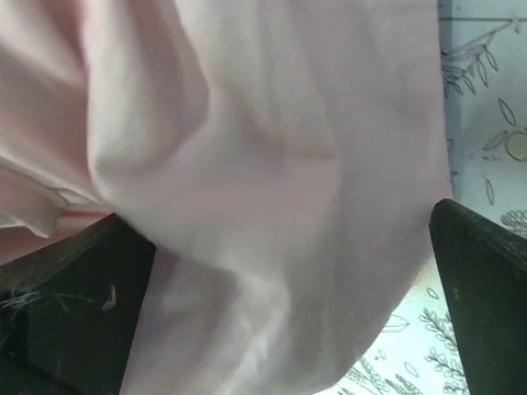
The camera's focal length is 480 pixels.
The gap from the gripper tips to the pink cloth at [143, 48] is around 65 mm.
